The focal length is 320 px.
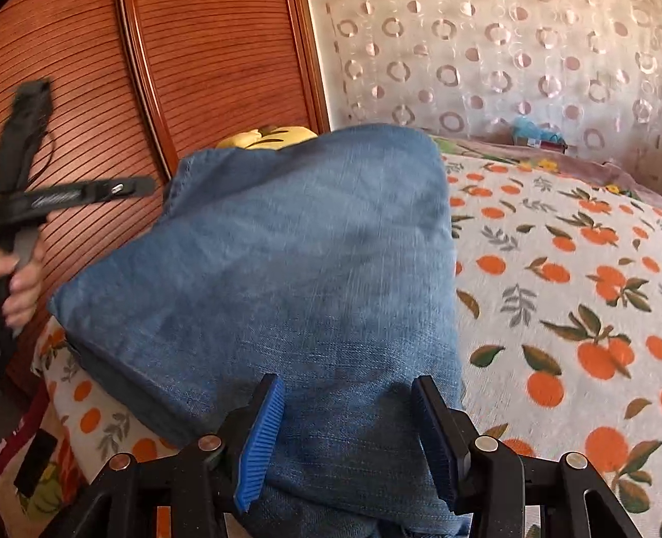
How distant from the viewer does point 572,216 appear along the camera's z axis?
0.731ft

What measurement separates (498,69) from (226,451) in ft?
6.909

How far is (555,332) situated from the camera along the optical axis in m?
0.140

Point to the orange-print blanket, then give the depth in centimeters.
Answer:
(607, 312), 14.0 centimeters

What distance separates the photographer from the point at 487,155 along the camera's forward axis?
1.072 meters

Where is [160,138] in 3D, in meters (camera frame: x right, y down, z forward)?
(-0.443, -0.351, 0.702)

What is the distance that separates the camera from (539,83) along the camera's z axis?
134.7cm

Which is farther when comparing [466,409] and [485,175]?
[485,175]

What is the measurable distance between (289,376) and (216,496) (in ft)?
0.218

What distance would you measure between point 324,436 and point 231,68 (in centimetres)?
107.2

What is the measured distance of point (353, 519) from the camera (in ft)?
0.257

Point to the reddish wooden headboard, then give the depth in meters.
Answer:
[196, 55], 0.720 meters

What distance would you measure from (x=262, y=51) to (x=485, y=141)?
1.462m

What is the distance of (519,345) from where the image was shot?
0.140 m

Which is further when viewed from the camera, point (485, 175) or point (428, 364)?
point (485, 175)

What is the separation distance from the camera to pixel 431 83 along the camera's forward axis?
5.603 ft

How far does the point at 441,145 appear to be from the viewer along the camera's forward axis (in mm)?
1174

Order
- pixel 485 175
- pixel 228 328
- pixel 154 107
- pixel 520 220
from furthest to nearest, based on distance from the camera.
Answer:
pixel 154 107 → pixel 485 175 → pixel 520 220 → pixel 228 328

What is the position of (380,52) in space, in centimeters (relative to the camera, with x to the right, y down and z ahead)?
(29.6, -142.8, 172.8)

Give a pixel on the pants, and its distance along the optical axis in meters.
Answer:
(273, 271), 0.167 meters
